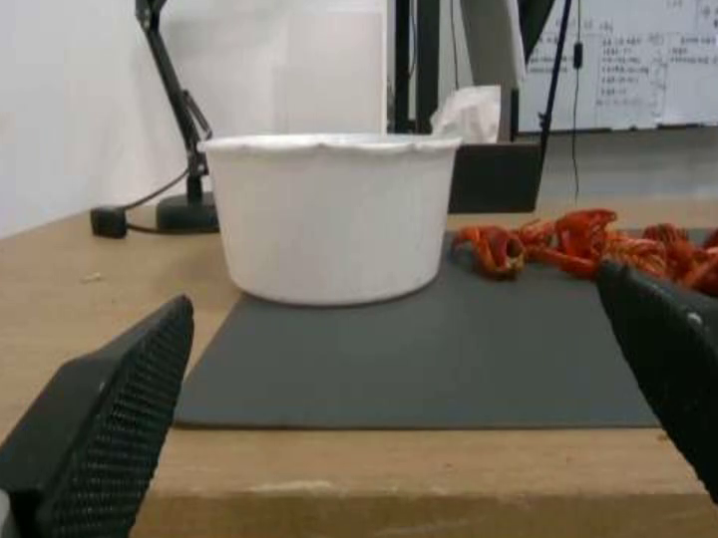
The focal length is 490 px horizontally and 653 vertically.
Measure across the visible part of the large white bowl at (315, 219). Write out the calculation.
Real size ~ 17.3 cm
Opposite edges: (219, 221), (446, 217)
Size in the image = sqrt((446 - 219)**2 + (221 - 217)**2) = 227 px
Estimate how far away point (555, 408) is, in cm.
21.8
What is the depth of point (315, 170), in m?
0.313
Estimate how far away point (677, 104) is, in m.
2.469
